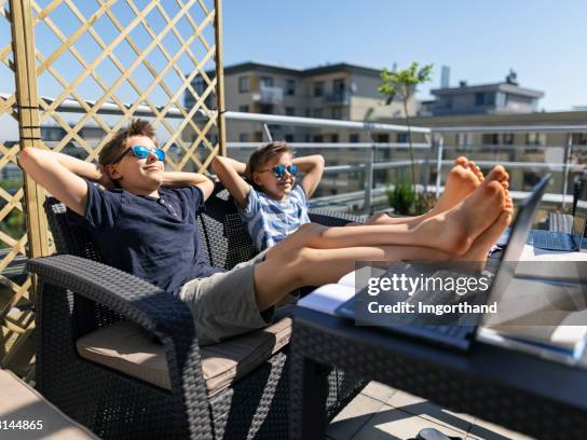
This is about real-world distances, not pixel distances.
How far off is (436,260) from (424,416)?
774mm

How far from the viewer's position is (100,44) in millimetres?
2050

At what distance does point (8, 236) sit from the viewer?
1813 mm

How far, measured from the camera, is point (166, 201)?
5.84ft

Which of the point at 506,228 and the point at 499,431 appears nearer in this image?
the point at 506,228

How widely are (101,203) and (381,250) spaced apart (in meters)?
0.97

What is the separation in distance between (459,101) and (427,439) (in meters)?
36.2

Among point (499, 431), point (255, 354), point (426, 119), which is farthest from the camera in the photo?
point (426, 119)

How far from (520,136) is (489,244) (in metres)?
22.2

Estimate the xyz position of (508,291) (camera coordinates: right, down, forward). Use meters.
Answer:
(0.48, 0.16, 0.96)

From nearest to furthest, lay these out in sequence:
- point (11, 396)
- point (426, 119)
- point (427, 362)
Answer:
1. point (427, 362)
2. point (11, 396)
3. point (426, 119)

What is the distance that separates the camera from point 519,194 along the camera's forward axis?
175 inches

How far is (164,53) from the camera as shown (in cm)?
236

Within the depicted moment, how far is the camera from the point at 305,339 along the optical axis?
2.56 ft

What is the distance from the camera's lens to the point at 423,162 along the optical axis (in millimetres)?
5148

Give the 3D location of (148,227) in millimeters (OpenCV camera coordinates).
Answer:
(-541, 26, 1603)

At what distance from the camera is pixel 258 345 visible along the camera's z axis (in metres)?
1.33

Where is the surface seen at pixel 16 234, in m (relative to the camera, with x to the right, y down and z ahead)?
(-1.42, 0.07, 2.21)

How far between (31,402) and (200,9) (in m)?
2.19

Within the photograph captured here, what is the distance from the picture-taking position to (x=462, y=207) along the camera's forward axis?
1.16m

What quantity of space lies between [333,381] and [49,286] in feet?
3.26

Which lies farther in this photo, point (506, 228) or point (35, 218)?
point (35, 218)

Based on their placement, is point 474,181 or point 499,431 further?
point 499,431
